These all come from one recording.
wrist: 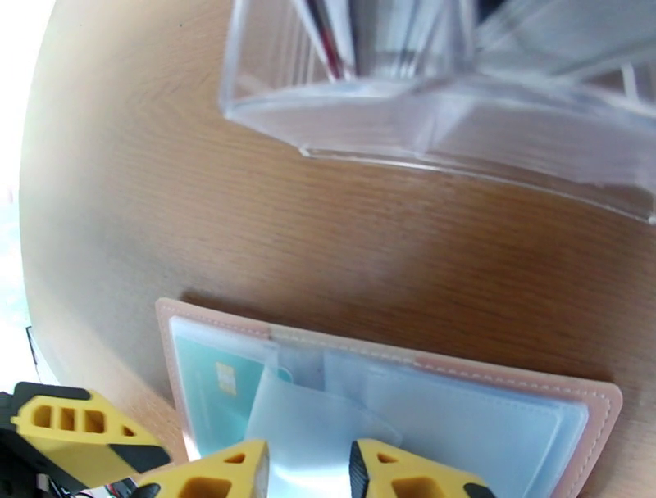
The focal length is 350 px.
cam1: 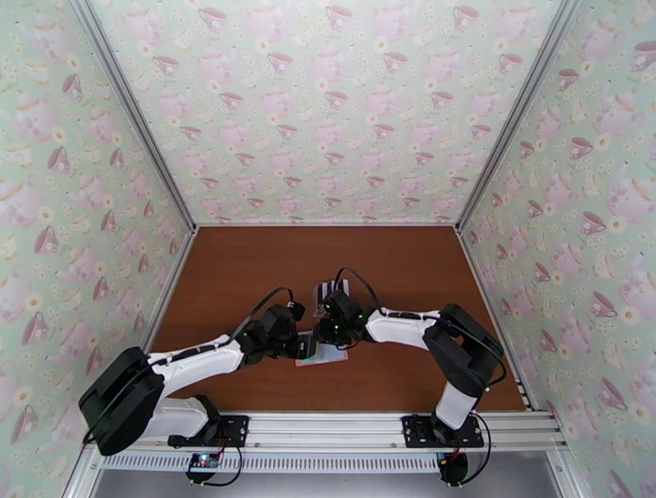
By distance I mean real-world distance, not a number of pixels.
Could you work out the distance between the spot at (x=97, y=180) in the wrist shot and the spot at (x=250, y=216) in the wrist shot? Just about 124 millimeters.
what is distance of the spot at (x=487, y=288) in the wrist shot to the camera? It's about 73 millimeters away.
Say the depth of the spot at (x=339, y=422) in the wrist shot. Looks like 93 millimeters.
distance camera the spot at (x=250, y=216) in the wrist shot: The spot at (x=250, y=216) in the wrist shot sits about 104 millimeters away.
